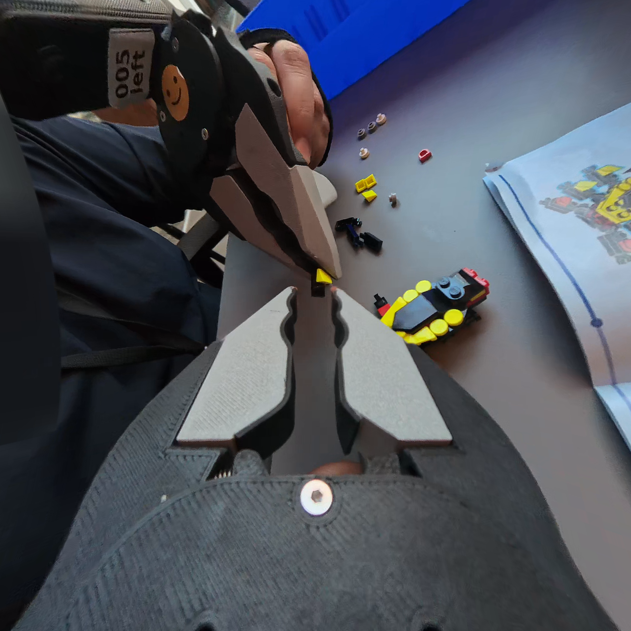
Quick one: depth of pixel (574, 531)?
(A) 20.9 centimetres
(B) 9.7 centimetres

(B)

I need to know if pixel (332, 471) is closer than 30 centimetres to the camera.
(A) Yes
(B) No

(A)

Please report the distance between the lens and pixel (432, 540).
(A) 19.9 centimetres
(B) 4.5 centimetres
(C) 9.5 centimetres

(B)

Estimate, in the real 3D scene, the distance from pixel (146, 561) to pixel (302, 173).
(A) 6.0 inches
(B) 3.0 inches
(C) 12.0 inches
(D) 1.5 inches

(A)

